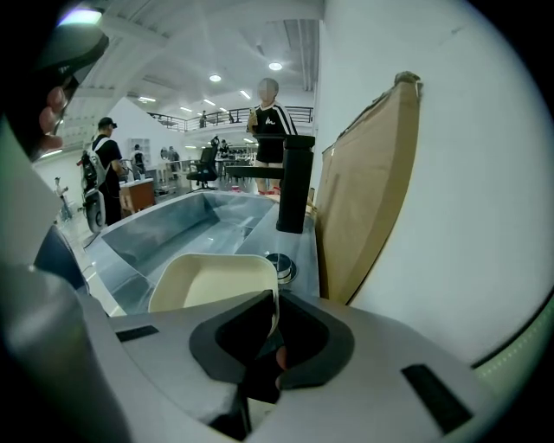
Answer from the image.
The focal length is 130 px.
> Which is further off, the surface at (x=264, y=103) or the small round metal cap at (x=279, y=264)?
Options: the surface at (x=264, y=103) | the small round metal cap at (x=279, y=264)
the surface at (x=264, y=103)
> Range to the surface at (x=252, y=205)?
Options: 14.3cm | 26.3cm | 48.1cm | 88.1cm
48.1cm
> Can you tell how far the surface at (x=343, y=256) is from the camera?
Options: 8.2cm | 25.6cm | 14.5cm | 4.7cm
14.5cm
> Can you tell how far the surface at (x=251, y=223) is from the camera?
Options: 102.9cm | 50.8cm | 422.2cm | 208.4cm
50.8cm
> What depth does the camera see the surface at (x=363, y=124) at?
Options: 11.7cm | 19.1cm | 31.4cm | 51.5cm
11.7cm
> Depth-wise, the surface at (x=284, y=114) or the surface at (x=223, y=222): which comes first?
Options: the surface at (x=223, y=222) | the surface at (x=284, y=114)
the surface at (x=223, y=222)
